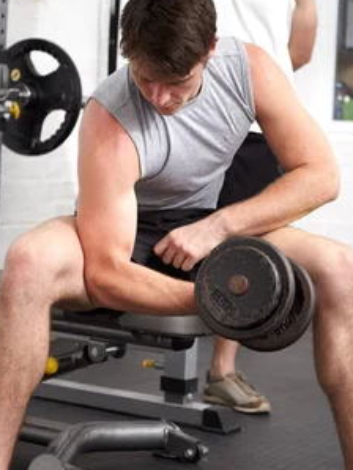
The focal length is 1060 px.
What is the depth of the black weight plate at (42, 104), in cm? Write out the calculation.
Edges: (39, 38), (39, 156)
Physical span ≈ 32.6 cm
Apparent span = 156 - 38 = 118 px
Distance = focal length * physical span / apparent span = 1060 * 32.6 / 118 = 292.8 cm
